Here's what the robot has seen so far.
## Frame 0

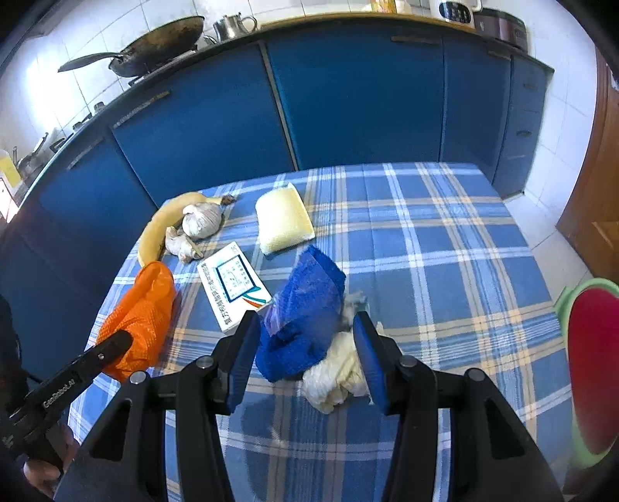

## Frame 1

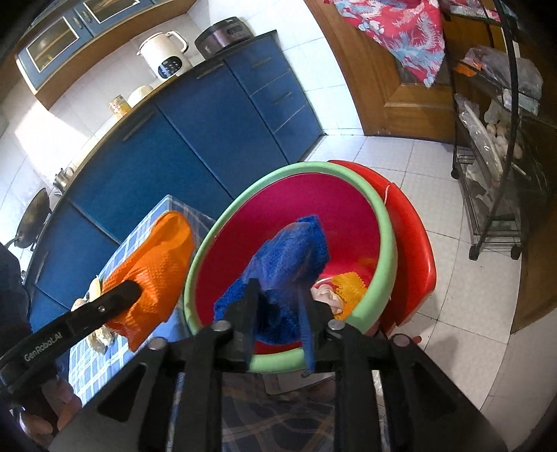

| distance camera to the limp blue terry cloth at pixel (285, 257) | 4.7 inches |
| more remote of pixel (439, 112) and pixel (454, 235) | pixel (439, 112) |
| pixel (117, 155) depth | 22.0 inches |
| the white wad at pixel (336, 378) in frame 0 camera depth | 4.8 inches |
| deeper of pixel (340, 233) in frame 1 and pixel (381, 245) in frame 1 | pixel (340, 233) in frame 1 |
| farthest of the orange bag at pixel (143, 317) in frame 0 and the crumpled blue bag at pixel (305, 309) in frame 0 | the orange bag |
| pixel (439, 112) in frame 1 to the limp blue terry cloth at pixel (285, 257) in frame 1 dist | 43.5 inches |
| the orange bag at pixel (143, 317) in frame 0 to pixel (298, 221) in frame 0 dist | 7.0 inches |
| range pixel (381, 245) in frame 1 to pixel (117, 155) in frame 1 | 31.7 inches |
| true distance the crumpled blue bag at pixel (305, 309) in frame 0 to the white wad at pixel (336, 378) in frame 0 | 1.8 inches |
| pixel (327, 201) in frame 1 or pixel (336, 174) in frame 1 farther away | pixel (327, 201) in frame 1 |
